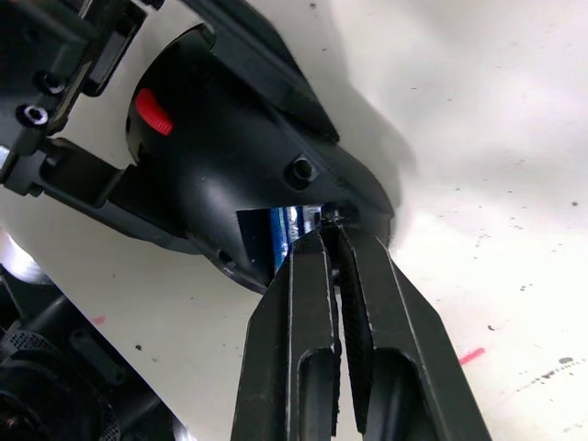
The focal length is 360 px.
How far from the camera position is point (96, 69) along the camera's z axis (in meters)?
0.120

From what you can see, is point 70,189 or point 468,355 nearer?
point 70,189

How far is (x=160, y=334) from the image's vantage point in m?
0.181

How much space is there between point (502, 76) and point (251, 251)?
0.099 m

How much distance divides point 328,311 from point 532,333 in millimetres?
110

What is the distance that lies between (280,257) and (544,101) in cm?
9.9

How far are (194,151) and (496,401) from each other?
151 millimetres

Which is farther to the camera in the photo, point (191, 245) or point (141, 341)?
point (141, 341)

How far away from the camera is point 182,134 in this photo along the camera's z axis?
0.117 m

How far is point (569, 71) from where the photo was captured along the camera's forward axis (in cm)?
11.0

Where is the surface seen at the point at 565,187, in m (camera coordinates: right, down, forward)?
(0.090, -0.010, 0.118)

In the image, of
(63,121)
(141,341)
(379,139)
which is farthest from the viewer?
(141,341)

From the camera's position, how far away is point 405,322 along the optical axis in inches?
2.48

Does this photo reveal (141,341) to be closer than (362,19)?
No

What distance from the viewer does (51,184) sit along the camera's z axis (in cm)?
11.2

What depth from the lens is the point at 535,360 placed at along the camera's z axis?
0.443 ft

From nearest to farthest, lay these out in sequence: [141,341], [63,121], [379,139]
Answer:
[63,121] < [379,139] < [141,341]

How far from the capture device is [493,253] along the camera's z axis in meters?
0.129

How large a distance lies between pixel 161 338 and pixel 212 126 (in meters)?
0.120

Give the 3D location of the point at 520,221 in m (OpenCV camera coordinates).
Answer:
(0.079, 0.001, 0.124)

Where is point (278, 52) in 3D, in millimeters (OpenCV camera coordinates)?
(-4, -46, 99)

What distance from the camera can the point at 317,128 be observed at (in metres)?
0.115
